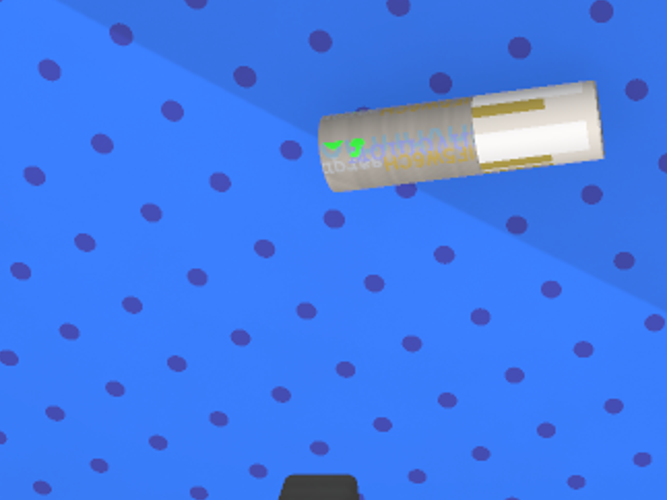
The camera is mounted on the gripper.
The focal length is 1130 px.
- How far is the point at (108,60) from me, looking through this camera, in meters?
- It's roughly 0.284 m from the lens.
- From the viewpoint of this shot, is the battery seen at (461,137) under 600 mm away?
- Yep.
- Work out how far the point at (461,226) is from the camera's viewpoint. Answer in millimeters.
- Maybe 288 mm.
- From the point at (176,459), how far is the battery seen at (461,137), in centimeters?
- Straight line: 14.2 cm.
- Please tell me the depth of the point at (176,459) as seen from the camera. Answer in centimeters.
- About 34.2 cm from the camera.
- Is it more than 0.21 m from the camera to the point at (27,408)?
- Yep.
